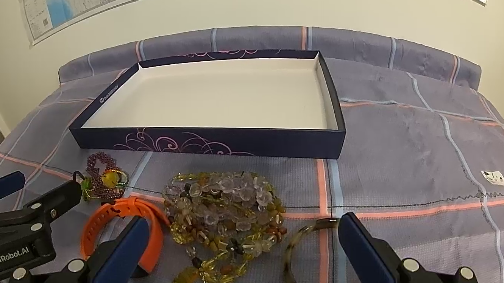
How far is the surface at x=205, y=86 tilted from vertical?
Around 88°.
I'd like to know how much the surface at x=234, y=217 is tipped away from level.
Around 12°.
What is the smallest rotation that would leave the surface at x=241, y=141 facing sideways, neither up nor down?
Around 2°.
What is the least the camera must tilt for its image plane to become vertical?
Around 41°.
